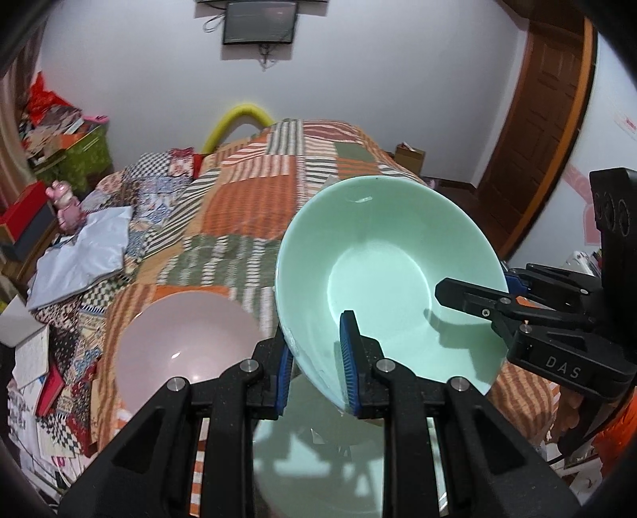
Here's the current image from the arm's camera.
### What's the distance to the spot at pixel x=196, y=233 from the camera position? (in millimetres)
It's roughly 381 mm from the lens.

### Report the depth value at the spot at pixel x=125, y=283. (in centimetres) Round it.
Depth: 48 cm.

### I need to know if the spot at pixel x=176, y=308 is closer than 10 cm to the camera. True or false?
False

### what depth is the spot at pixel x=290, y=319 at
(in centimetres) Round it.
Close to 10 cm.

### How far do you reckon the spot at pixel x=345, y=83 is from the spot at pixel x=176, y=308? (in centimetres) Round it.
I get 158 cm.

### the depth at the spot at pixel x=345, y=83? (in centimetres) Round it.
About 126 cm.

